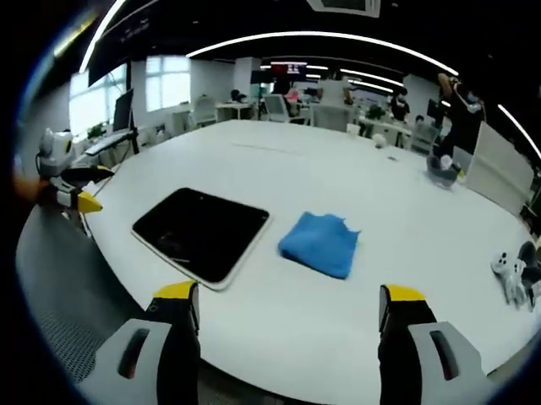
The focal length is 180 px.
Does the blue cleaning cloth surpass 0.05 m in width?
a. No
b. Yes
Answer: b.
